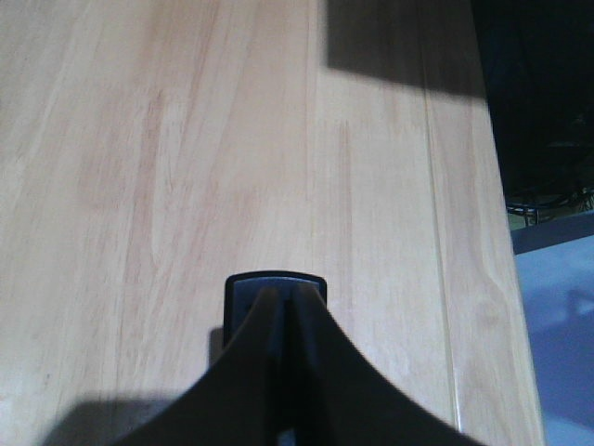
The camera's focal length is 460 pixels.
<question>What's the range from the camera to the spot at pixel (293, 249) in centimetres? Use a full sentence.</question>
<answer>The depth of the spot at pixel (293, 249) is 22.3 cm.</answer>
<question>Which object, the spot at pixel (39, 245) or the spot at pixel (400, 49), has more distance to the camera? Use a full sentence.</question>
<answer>Of the spot at pixel (39, 245) and the spot at pixel (400, 49), the one sitting further away is the spot at pixel (400, 49).</answer>
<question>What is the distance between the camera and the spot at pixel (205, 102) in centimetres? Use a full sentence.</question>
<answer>The distance between the lens and the spot at pixel (205, 102) is 26.3 cm.</answer>
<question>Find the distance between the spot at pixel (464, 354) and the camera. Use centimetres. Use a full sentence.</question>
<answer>The spot at pixel (464, 354) has a depth from the camera of 21.6 cm.</answer>
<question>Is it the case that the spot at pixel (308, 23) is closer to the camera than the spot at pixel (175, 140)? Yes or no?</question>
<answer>No.</answer>
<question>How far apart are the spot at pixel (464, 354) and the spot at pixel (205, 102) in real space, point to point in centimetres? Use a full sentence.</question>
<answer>Going straight from the spot at pixel (464, 354) to the spot at pixel (205, 102) covers 18.8 cm.</answer>
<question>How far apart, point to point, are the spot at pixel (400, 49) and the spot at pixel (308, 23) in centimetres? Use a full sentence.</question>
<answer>The spot at pixel (308, 23) lies at a distance from the spot at pixel (400, 49) of about 6.2 cm.</answer>
